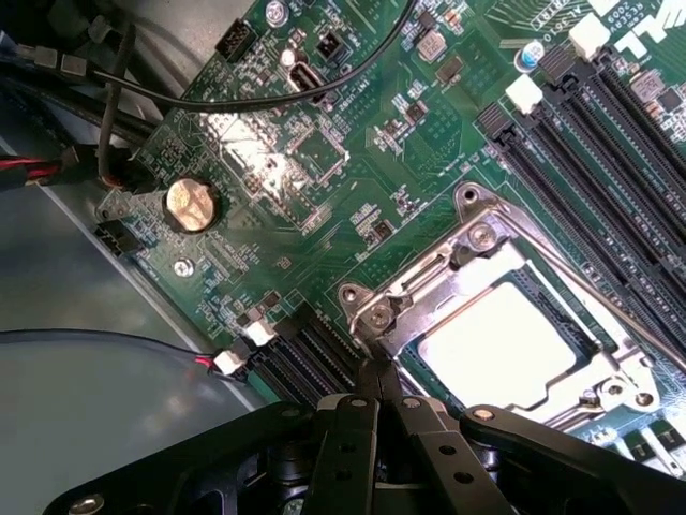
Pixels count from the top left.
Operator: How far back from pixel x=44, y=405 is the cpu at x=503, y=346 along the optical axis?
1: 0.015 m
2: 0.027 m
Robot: 2
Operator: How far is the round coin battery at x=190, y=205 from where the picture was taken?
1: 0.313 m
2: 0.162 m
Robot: 2
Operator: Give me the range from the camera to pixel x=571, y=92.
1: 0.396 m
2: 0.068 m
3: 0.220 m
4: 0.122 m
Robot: 4
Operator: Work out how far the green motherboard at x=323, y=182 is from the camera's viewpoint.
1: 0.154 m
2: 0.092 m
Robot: 1
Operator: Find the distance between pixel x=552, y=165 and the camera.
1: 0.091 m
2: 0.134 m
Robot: 2
